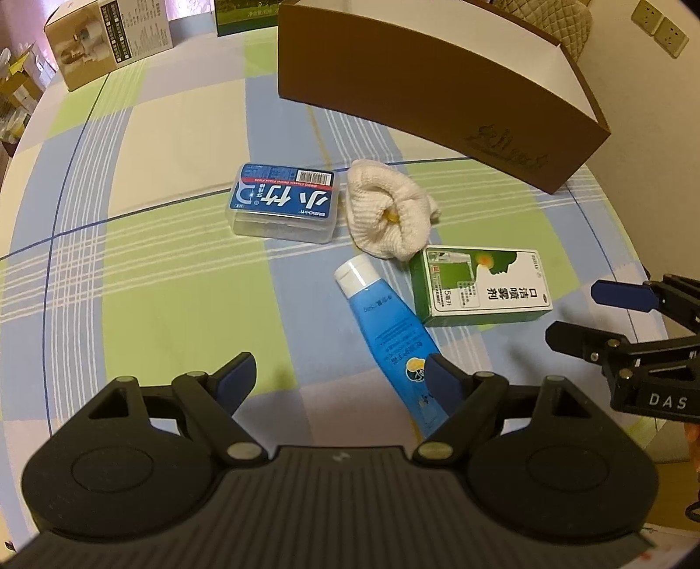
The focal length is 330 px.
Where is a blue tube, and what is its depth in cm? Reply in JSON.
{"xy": [399, 342], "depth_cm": 21.9}
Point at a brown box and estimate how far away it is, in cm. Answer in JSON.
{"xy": [467, 78], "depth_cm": 23.6}
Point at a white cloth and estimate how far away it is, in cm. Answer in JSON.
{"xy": [377, 188], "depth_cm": 22.8}
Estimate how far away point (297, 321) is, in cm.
23.2
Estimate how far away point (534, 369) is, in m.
0.24
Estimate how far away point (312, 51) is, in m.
0.26
